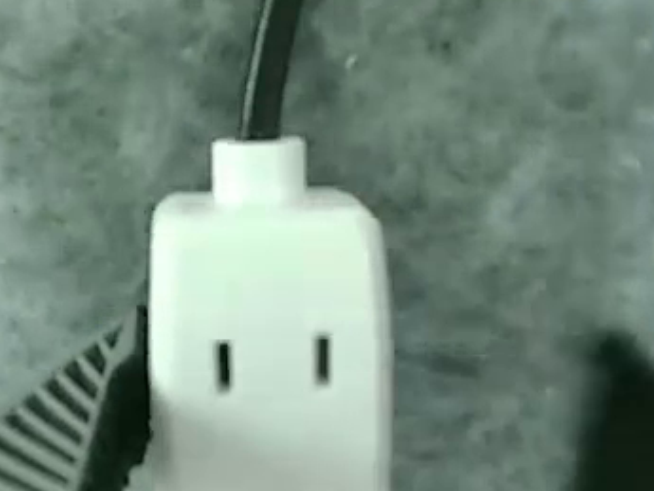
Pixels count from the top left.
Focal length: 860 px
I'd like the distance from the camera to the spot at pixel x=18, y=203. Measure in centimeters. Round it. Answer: 11
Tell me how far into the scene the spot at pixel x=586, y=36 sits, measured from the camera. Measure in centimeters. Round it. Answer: 10
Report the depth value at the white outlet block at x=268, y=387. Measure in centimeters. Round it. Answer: 10
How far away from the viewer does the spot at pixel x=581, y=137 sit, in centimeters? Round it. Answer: 11
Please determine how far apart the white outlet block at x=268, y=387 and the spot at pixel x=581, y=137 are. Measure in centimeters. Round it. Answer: 5
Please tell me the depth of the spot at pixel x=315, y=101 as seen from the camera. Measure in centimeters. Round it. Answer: 11
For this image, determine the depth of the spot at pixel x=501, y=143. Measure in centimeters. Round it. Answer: 11
